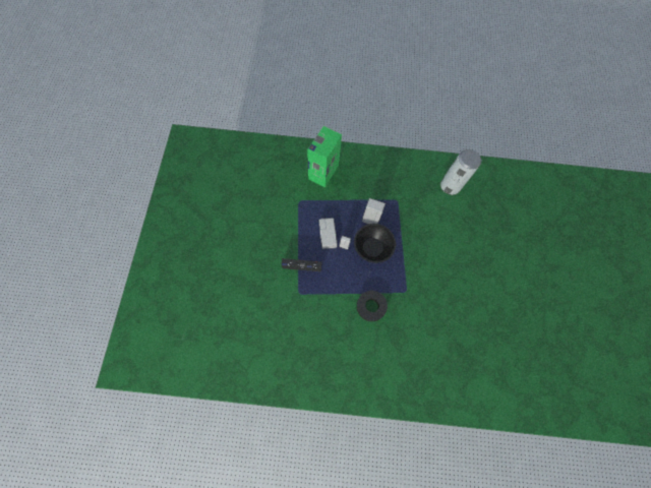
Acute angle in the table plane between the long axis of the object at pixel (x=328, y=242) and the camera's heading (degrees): 12
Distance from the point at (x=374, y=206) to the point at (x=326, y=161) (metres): 0.154
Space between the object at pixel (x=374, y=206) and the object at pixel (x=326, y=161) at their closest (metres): 0.126
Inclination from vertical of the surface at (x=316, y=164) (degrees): 0
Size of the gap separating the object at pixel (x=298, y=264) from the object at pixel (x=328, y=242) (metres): 0.043
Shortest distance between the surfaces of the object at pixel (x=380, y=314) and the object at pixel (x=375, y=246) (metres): 0.064
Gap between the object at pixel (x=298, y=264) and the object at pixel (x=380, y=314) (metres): 0.109
